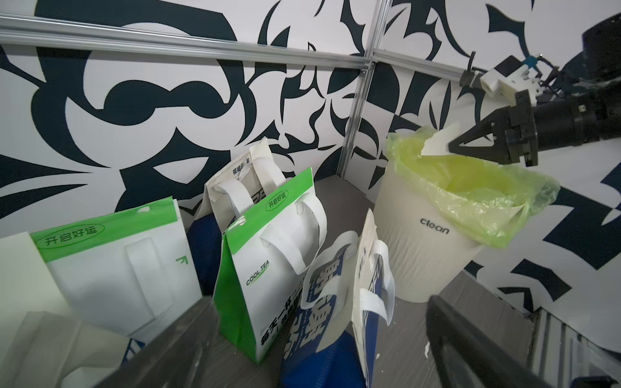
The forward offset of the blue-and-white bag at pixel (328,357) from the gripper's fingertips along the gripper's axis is 76 mm.
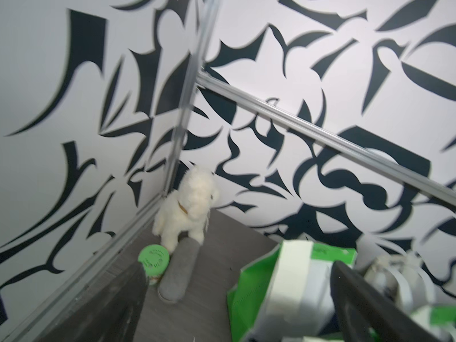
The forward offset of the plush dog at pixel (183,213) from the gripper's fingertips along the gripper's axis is 304 mm.
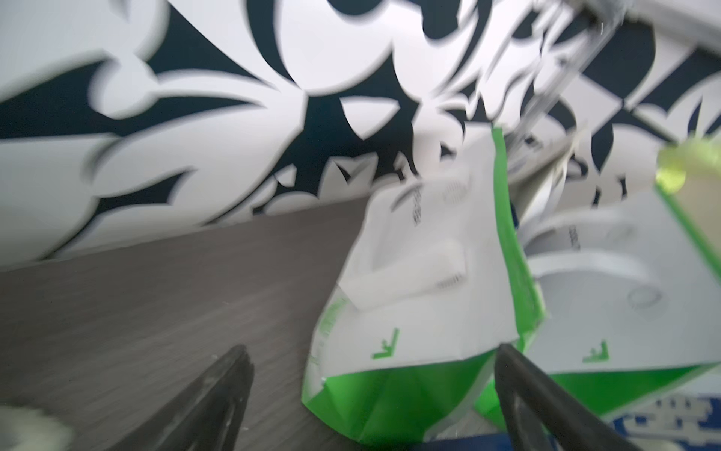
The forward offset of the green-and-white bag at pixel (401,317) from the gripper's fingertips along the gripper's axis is 62 mm.
